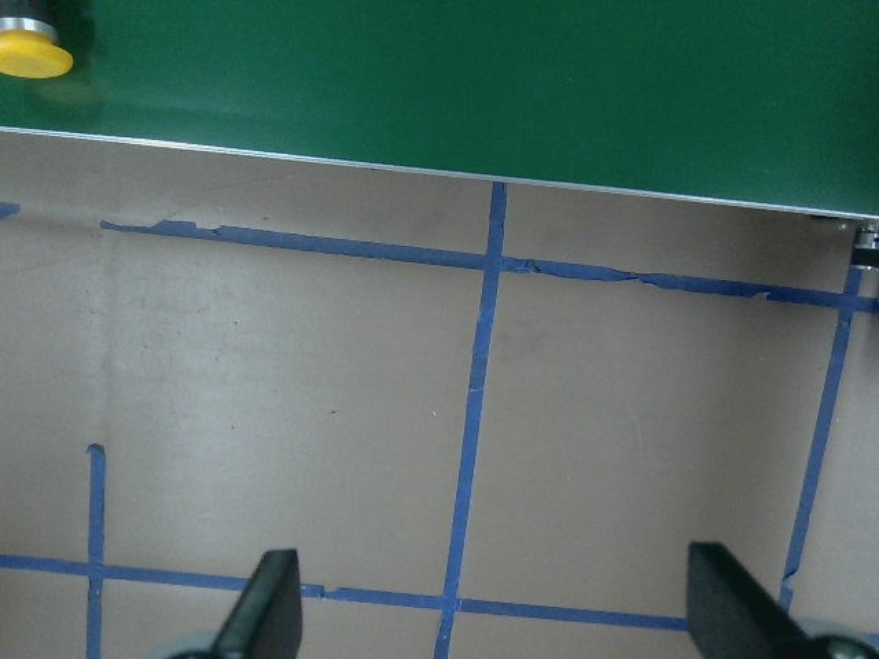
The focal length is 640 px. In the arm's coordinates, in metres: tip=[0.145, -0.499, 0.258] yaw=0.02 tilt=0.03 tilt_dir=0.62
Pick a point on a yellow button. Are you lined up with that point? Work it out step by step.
Yellow button: at (29, 54)
Where the gripper would land: (452, 384)
Offset right in the picture ≈ -0.199 m
Offset up in the picture ≈ 0.181 m
Picture right, in the arm's axes = (cos(yaw), sin(yaw)) = (cos(0.02), sin(0.02)) = (1.000, 0.020)
Picture up, in the arm's axes = (-sin(yaw), cos(yaw)) = (-0.020, 1.000)
Move = offset right × picture right + offset up × picture up = -0.199 × (1.000, 0.020) + 0.181 × (-0.020, 1.000) = (-0.203, 0.177) m
New position = tip + move = (0.145, -0.499) + (-0.203, 0.177) = (-0.058, -0.322) m
Length of the move = √((-0.203)² + 0.177²) = 0.269 m
Lined up (within 0.02 m)? 0.269 ≥ 0.02, so no
